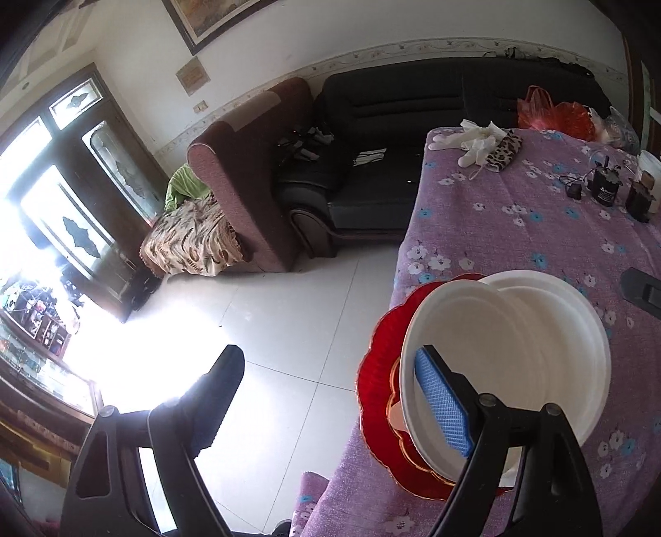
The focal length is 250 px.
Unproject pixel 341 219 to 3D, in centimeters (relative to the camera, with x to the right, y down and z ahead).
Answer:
(5.4, -28.0, 118.9)

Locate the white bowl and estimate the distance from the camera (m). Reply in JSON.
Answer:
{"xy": [475, 351], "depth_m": 0.136}

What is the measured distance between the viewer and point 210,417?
0.234 ft

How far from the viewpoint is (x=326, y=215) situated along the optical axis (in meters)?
1.24

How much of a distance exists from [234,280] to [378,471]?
1.68 metres

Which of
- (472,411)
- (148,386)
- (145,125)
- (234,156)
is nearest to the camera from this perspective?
(472,411)

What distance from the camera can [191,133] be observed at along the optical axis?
1.94 meters

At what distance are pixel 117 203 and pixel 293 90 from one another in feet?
7.12

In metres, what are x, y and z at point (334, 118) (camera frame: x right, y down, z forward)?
(0.028, -0.937, 1.279)

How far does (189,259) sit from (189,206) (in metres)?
0.58

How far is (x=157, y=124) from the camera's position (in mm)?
1883

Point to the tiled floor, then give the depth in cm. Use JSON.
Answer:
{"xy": [289, 314], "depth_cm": 135.0}

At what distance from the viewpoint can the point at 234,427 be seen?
103.7 cm

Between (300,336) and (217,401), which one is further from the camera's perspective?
(300,336)

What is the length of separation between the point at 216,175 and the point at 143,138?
7.587 feet

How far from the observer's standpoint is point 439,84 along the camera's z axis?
95.8cm

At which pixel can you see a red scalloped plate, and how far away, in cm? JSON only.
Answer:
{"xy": [380, 372], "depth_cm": 19.8}

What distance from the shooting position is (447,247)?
300 millimetres

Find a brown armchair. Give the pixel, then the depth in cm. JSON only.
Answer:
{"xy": [256, 165], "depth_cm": 107.4}

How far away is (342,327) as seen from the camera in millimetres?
1198

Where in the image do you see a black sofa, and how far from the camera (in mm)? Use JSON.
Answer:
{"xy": [393, 136], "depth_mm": 1221}

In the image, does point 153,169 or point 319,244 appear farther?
point 153,169
